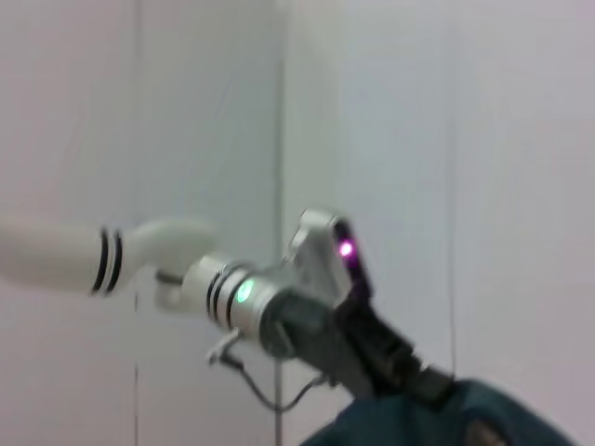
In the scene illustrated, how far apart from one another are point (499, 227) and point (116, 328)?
96.8cm

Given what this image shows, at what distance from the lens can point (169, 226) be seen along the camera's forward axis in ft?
1.61

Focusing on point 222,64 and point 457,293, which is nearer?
point 457,293

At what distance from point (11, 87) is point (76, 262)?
1031mm

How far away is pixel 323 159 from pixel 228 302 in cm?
70.7

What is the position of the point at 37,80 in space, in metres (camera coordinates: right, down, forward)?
(-0.612, -0.333, 1.306)

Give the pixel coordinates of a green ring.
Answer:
[244, 291]

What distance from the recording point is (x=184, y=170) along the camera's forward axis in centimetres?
136.7

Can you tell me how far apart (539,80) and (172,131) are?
95.8cm

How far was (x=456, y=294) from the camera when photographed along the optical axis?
72.7 cm

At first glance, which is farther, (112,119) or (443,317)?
(112,119)

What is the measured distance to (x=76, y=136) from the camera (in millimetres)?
1322

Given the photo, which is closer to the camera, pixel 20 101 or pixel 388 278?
pixel 388 278

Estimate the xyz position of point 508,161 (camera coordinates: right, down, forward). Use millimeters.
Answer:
(229, -72, 636)

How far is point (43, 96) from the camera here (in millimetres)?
1309

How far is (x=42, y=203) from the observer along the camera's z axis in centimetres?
130.6

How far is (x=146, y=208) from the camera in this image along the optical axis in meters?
1.35

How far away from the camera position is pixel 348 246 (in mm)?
456

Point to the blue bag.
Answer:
(446, 418)
